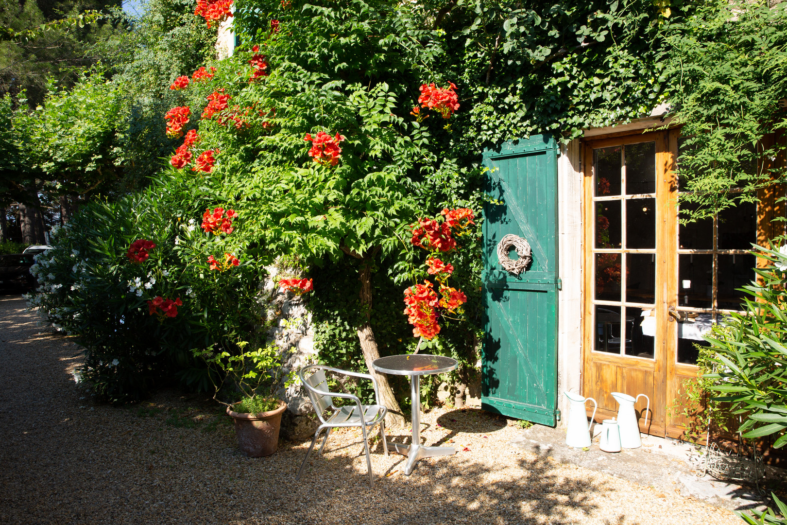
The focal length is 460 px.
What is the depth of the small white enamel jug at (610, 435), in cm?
332.8
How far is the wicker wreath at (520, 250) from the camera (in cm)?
385.2
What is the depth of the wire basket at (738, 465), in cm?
289.5
